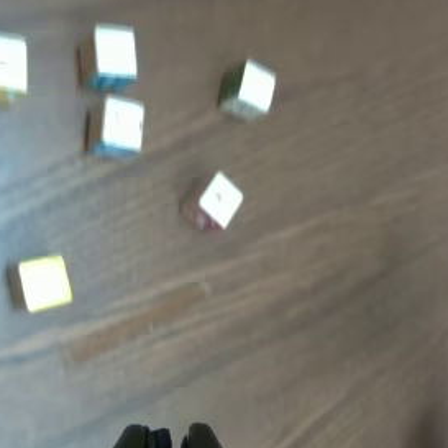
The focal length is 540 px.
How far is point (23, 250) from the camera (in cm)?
36.0
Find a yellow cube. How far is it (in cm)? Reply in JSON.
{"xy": [41, 286], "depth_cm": 33.5}
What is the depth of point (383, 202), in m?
0.52
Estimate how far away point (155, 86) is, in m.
0.41
